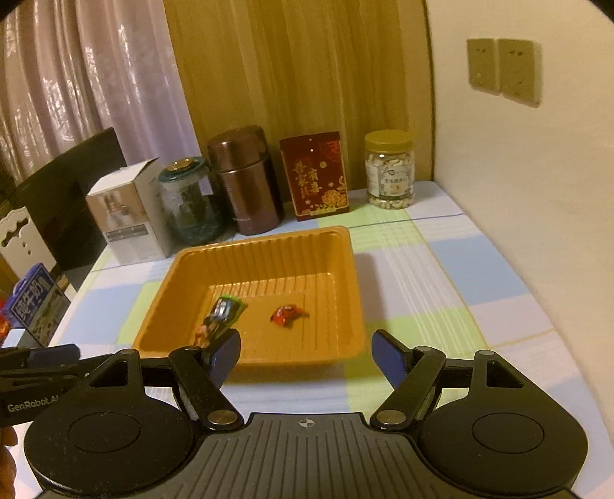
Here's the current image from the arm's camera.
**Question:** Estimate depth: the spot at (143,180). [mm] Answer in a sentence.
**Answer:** The photo places the spot at (143,180) at a depth of 462 mm.

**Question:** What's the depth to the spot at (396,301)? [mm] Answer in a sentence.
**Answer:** The distance from the camera to the spot at (396,301) comes out to 368 mm.

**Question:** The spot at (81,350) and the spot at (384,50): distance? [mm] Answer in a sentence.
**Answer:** A straight line from the spot at (81,350) to the spot at (384,50) would be 785 mm long.

